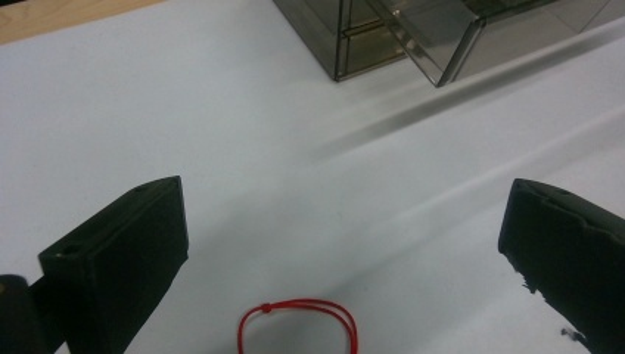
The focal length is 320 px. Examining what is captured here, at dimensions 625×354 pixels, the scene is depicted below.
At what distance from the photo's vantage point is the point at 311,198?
17.8 centimetres

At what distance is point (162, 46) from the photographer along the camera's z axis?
0.240 m

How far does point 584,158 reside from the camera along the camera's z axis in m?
0.190

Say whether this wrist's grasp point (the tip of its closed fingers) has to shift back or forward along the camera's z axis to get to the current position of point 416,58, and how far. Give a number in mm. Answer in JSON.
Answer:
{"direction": "forward", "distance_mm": 20}

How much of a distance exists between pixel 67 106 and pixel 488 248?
0.272m

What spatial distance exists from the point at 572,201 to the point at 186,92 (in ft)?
0.707

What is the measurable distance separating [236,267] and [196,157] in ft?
0.239

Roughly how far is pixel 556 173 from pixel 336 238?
13.5 cm

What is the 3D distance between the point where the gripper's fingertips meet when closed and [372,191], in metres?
0.071

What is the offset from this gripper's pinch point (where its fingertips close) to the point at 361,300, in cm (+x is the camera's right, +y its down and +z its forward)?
(1.4, 5.1, 3.9)

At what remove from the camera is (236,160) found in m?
0.191

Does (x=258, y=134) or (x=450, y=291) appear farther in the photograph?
(x=258, y=134)

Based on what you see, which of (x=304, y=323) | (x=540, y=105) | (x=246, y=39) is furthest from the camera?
(x=246, y=39)

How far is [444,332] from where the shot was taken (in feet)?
0.476

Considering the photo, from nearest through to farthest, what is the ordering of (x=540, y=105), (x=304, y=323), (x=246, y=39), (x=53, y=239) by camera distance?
(x=304, y=323) < (x=53, y=239) < (x=540, y=105) < (x=246, y=39)

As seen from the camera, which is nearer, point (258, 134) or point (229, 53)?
point (258, 134)

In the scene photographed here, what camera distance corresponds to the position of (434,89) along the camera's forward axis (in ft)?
0.715

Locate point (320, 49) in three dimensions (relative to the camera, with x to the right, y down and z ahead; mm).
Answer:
(5, -86, 216)

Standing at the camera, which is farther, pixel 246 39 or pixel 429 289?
pixel 246 39

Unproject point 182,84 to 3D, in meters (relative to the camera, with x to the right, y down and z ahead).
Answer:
(-0.091, -0.064, 0.221)

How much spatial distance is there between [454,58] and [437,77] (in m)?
0.011

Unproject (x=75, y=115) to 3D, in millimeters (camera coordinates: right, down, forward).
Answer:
(-155, -41, 208)

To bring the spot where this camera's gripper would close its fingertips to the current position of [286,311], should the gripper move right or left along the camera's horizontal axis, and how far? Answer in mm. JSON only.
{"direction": "left", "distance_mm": 22}

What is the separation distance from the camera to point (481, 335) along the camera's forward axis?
14.5 cm

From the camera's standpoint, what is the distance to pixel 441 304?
15.1 centimetres

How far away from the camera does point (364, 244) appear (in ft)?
0.543

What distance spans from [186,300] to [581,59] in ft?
0.998
